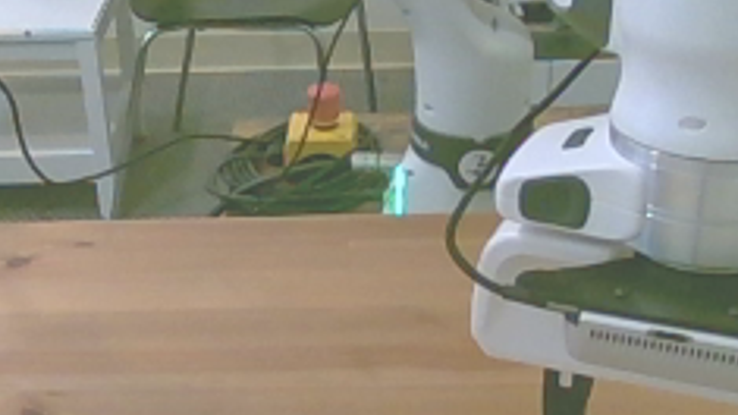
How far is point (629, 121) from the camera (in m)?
0.483
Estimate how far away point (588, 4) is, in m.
0.504
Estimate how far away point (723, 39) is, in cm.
43.9
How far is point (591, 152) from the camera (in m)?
0.513
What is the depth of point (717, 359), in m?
0.529
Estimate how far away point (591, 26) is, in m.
0.508
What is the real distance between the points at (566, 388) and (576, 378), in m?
0.008
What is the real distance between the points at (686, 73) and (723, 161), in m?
0.037
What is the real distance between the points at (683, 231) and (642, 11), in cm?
8.7
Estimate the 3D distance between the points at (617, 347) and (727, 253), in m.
0.082
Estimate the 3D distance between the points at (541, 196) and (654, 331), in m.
0.081
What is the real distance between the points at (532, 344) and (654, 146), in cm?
12.6
